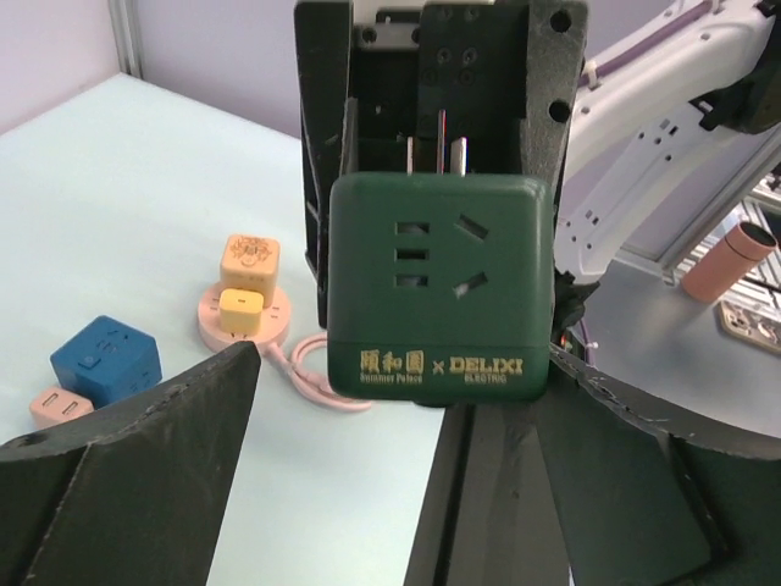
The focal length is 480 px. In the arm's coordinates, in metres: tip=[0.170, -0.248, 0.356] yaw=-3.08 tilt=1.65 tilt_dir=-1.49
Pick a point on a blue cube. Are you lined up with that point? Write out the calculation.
Blue cube: at (110, 363)
Spot straight below the gripper: (388, 349)
Gap right in the picture ≈ -0.186 m
Gap up in the picture ≈ 0.142 m (as if seen from straight overhead; perspective puts the point's pixel below the landing spot)
Picture right, in the arm's axes = (cos(yaw), sin(yaw)) = (cos(-3.08), sin(-3.08)) = (-0.998, -0.062)
Picture up, in the arm's axes = (-sin(yaw), cos(yaw)) = (0.062, -0.998)
Move = gap right * picture right + gap up * picture up = -0.186 * (-0.998, -0.062) + 0.142 * (0.062, -0.998) = (0.194, -0.130) m
Target = tip + move = (0.170, -0.248) + (0.194, -0.130) = (0.364, -0.378) m
Length of the move = sqrt(0.194^2 + (-0.130)^2) = 0.234 m
Lined up (within 0.02 m)? 0.234 >= 0.02, so no
